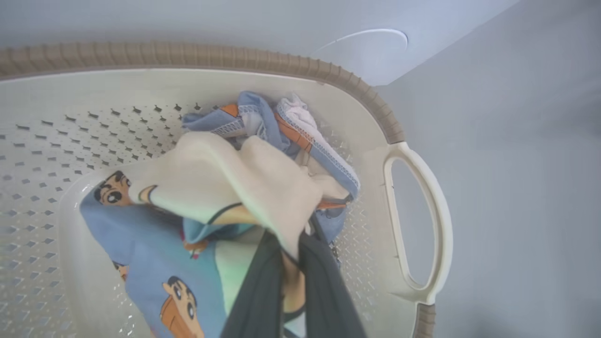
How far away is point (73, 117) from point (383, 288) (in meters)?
0.216

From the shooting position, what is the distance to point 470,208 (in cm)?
38.5

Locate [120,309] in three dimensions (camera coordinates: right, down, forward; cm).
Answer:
(-16.0, 13.1, 19.6)

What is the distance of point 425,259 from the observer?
343 mm

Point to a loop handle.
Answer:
[422, 225]

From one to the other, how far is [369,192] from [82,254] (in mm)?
248

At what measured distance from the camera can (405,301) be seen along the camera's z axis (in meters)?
0.144

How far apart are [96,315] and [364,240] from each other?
0.239 metres

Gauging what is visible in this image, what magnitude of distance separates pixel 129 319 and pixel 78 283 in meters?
0.054

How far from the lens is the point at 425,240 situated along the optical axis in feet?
1.145

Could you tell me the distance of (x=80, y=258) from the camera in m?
0.191

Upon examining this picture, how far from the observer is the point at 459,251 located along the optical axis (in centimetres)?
36.9

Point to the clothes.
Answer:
[225, 178]

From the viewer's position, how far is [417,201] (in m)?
0.362

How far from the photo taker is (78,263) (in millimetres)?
189

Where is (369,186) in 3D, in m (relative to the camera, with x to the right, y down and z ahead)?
(0.049, 0.016, 0.158)
